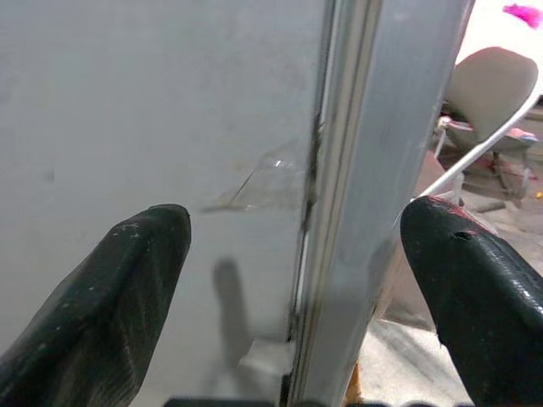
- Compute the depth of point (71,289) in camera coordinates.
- Roughly 0.061 meters.
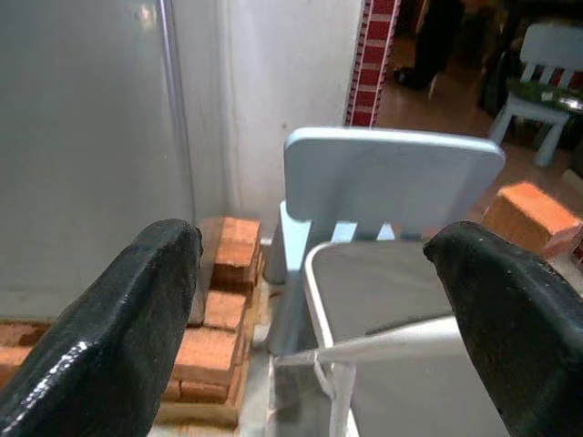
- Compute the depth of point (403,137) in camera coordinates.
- Roughly 0.534 meters.
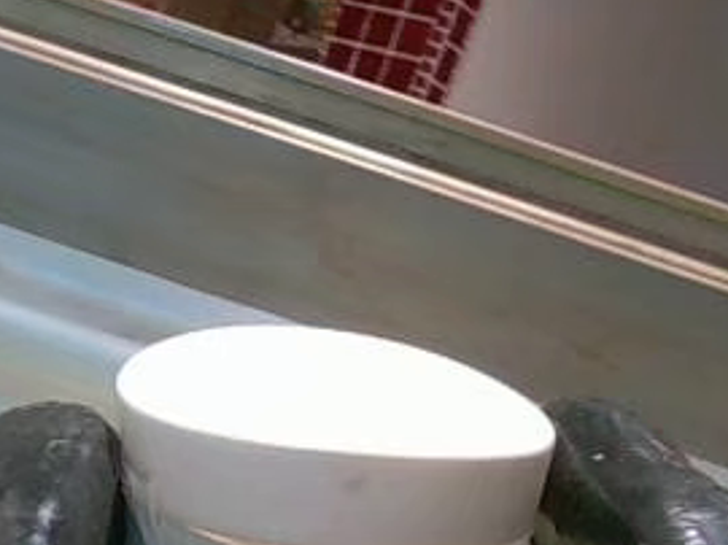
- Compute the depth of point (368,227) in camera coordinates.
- Roughly 0.175 meters.
